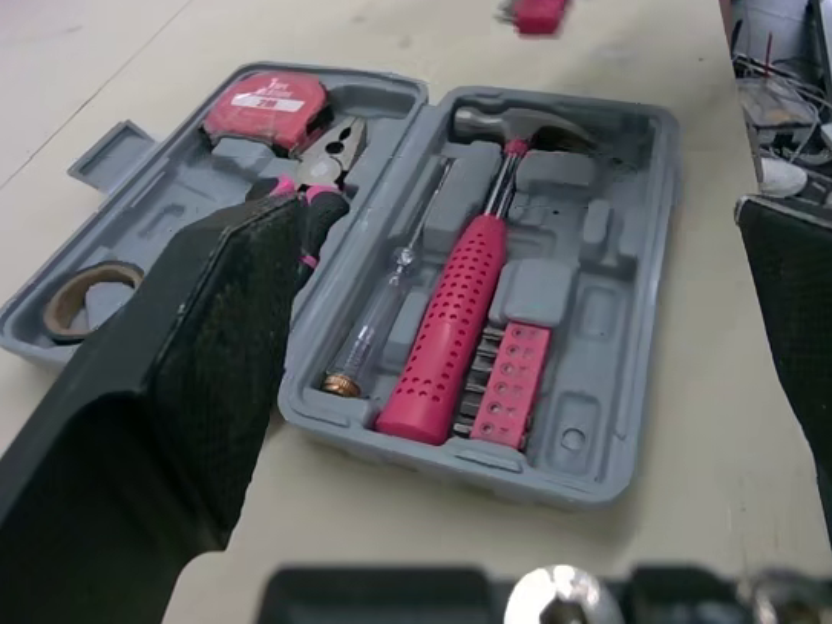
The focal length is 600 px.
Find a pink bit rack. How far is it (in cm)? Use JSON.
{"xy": [509, 380], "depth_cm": 20.3}
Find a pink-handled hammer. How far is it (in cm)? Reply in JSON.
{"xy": [454, 330], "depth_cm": 21.3}
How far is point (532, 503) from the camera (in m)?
0.187
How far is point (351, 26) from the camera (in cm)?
41.6
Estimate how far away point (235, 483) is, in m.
0.071
